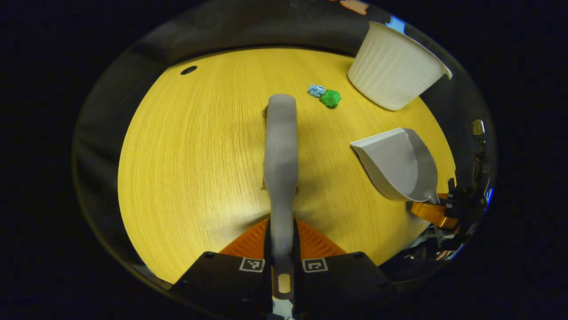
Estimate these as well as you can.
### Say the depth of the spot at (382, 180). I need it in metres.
0.170 m

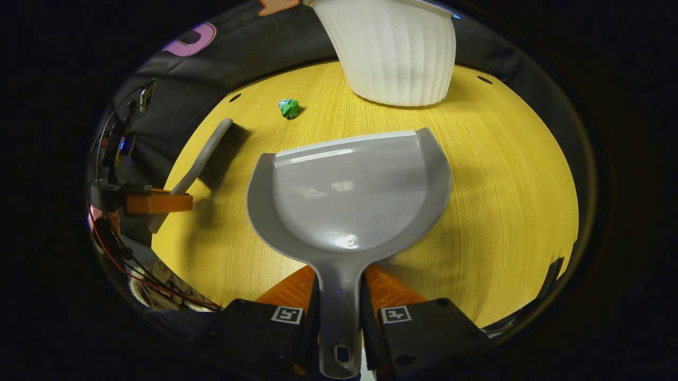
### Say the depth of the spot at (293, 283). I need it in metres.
0.104 m

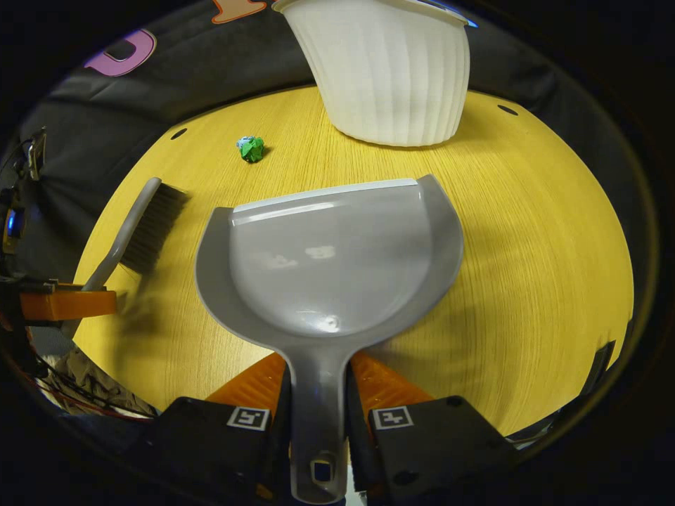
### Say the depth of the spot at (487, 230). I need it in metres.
0.180 m

